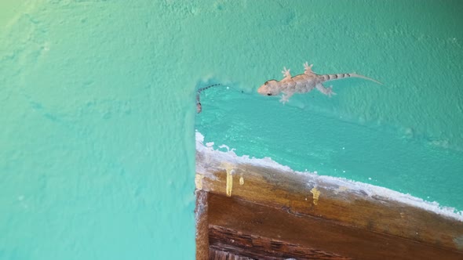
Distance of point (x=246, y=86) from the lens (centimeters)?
I'd say 42.6 centimeters.
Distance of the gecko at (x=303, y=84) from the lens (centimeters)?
I'd say 44.5 centimeters.
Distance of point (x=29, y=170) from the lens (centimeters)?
I'd say 38.2 centimeters.
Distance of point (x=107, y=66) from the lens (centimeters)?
I'd say 42.0 centimeters.
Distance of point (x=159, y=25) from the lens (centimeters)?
I'd say 43.8 centimeters.
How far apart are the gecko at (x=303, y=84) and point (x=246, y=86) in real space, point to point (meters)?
0.055 meters or so.
